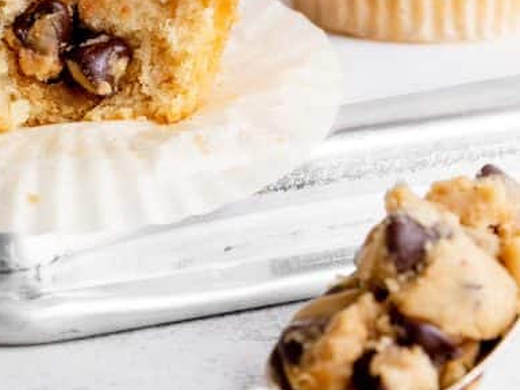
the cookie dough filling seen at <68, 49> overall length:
0.03 metres
